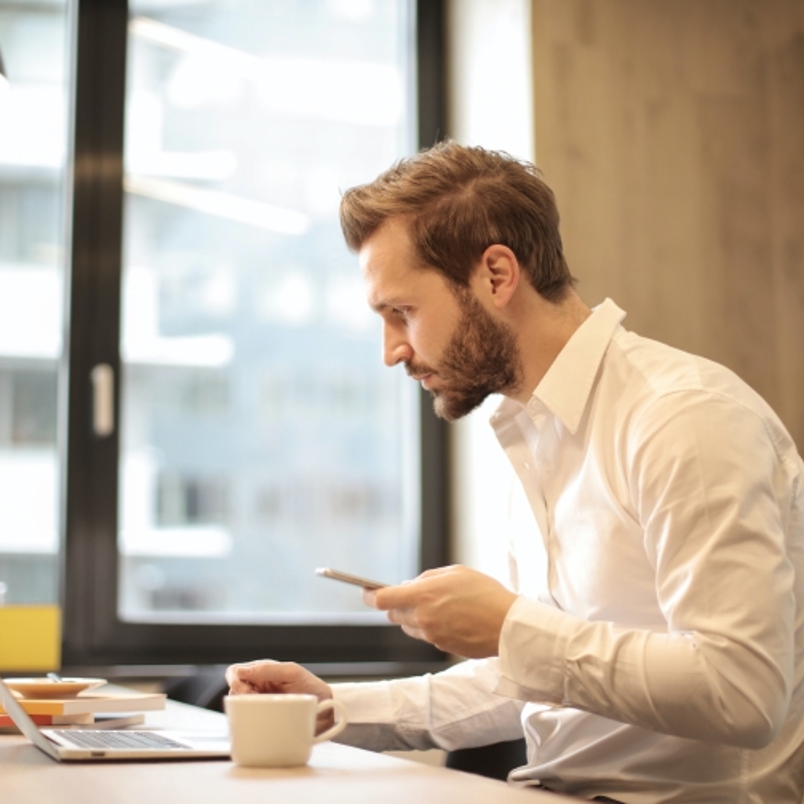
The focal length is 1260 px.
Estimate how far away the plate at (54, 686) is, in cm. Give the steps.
Edges: (4, 683), (105, 683)
Actual size ≈ 13.0 cm
Apparent size = 105 - 4 = 101 px
Depth = focal length * actual size / apparent size = 1260 * 13.0 / 101 = 162.2 cm
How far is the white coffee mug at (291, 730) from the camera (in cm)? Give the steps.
Edges: (228, 723), (346, 723)
Actual size ≈ 10.2 cm
Apparent size = 346 - 228 = 118 px
Depth = focal length * actual size / apparent size = 1260 * 10.2 / 118 = 108.9 cm
